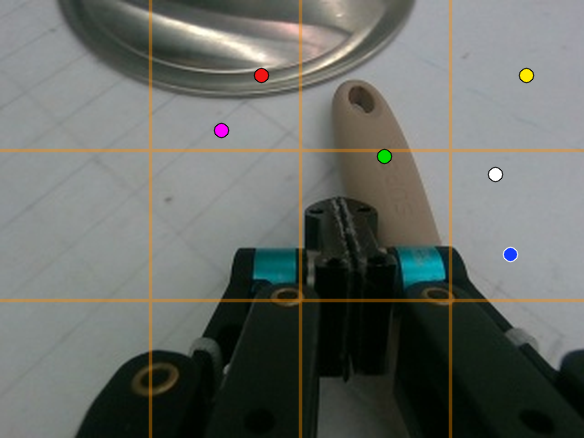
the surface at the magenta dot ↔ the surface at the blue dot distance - 0.10 m
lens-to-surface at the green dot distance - 0.10 m
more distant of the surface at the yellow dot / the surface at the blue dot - The surface at the yellow dot
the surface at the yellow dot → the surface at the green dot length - 0.09 m
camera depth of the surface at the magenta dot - 0.13 m
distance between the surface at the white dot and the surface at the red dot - 0.08 m
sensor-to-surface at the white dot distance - 0.13 m
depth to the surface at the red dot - 0.14 m
